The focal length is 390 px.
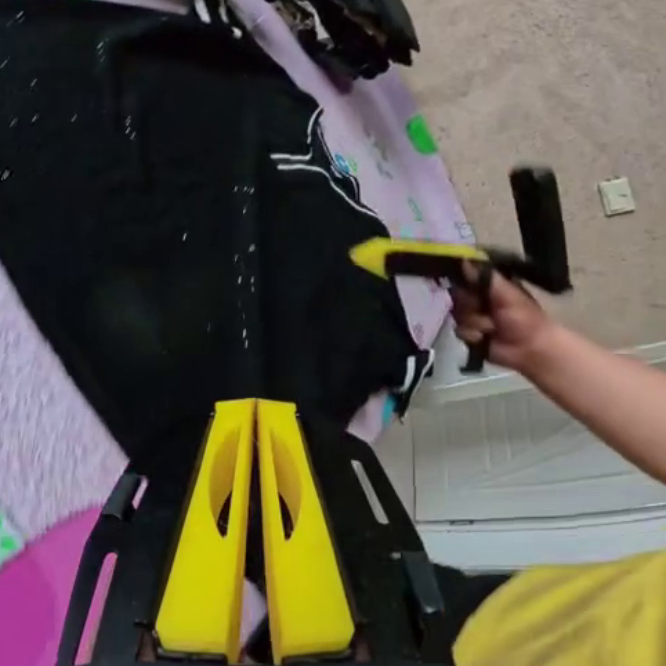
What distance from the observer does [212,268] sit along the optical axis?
13.39 inches

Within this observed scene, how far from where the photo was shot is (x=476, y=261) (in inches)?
14.52

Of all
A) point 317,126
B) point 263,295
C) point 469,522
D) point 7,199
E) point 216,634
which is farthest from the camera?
point 469,522

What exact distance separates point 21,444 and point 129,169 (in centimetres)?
24.4

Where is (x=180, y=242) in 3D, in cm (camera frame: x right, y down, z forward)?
(-13.0, -8.3, 32.1)

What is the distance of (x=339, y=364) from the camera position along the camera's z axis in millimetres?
457

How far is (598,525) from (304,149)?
2363 millimetres

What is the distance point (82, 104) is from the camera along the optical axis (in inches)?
10.63

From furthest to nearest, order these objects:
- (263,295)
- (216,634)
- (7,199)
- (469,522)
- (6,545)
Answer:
(469,522), (263,295), (7,199), (6,545), (216,634)

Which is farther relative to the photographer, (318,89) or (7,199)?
(318,89)

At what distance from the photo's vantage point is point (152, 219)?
30.5cm

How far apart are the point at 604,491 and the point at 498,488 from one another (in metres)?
0.640

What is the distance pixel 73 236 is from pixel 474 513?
2321 mm

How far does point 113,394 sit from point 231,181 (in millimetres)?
262

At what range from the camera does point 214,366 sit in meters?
0.312

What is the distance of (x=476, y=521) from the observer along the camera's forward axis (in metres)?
2.025

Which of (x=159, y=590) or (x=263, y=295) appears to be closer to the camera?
(x=159, y=590)

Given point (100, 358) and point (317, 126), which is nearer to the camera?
point (100, 358)

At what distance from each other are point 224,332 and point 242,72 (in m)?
0.411

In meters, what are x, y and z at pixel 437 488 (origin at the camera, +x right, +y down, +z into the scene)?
(0.620, 0.861, 2.070)

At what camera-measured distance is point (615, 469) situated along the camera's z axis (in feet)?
5.790

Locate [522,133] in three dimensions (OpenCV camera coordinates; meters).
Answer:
(0.584, -0.621, 1.057)

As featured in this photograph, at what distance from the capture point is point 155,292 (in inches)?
11.30
